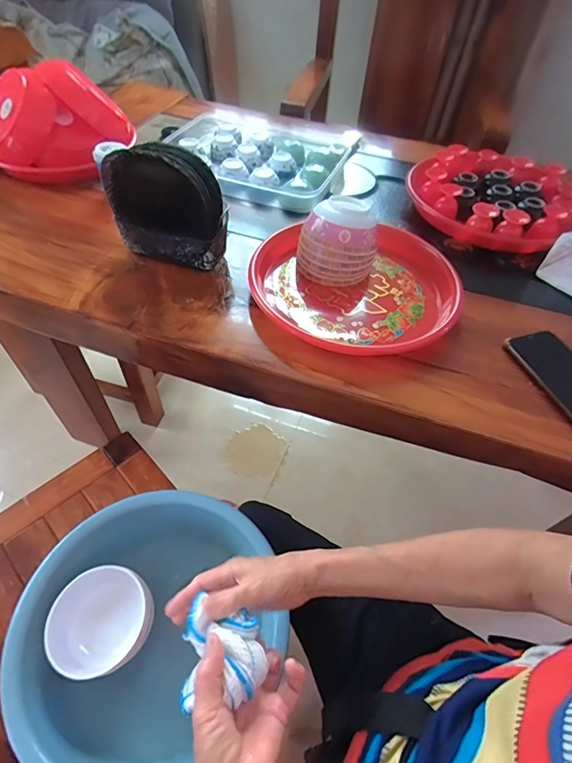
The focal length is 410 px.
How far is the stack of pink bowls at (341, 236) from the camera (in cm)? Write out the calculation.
Edge pixels: (336, 196), (336, 287)
True span ≈ 13.0 cm
Span in pixels = 287 - 196 = 91 px
Depth = focal length · true span / span in pixels = 410 · 13.0 / 91 = 58.6 cm
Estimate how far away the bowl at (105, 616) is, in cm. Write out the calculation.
Edge pixels: (98, 566), (98, 678)
True span ≈ 13.5 cm
Span in pixels = 678 - 566 = 112 px
Depth = focal length · true span / span in pixels = 410 · 13.5 / 112 = 49.4 cm
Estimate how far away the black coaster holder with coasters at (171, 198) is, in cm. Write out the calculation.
Edge pixels: (111, 210), (228, 211)
True span ≈ 16.1 cm
Span in pixels = √((228 - 111)² + (211 - 210)²) = 117 px
Depth = focal length · true span / span in pixels = 410 · 16.1 / 117 = 56.4 cm
